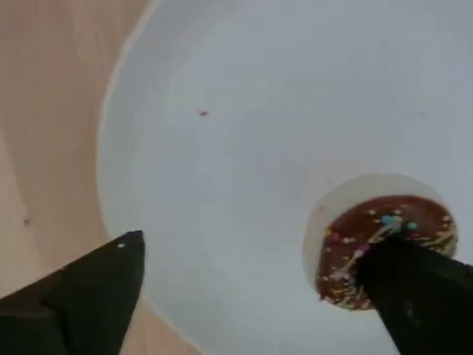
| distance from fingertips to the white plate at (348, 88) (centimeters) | 7.1 |
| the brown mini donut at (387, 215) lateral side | right |
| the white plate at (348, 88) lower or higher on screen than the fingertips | higher |
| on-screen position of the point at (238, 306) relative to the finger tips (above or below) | below |
